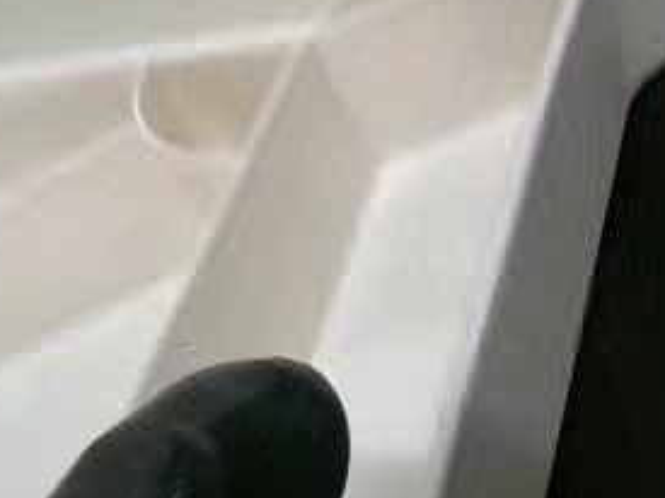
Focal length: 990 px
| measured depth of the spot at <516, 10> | 16.8 cm. |
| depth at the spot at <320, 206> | 18.1 cm. |
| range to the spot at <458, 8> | 17.2 cm. |
